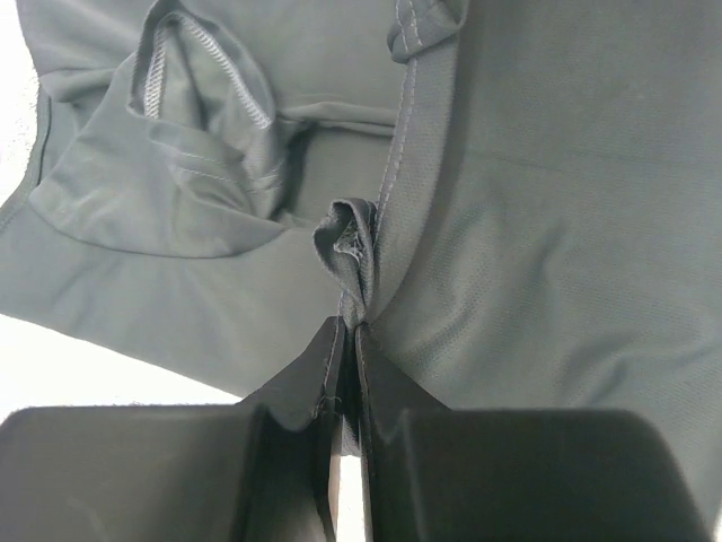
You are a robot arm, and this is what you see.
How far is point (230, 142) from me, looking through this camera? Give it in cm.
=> 23.5 cm
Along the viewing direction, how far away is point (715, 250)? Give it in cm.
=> 16.0 cm
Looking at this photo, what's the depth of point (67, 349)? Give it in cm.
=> 27.1 cm
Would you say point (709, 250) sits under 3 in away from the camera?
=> no
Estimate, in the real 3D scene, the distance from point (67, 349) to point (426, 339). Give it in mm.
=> 228 mm
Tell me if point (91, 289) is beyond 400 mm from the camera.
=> no
